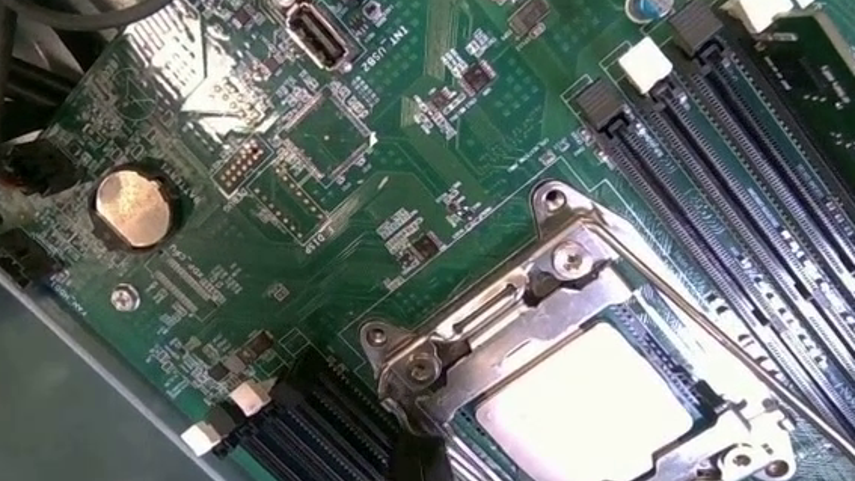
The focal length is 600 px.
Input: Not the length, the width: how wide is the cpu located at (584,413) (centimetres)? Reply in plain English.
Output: Roughly 4.2 centimetres.
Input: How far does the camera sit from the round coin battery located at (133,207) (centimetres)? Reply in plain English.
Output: Maybe 15.0 centimetres.
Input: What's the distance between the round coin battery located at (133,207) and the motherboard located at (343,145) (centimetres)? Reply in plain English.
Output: Somewhere around 5.6 centimetres.
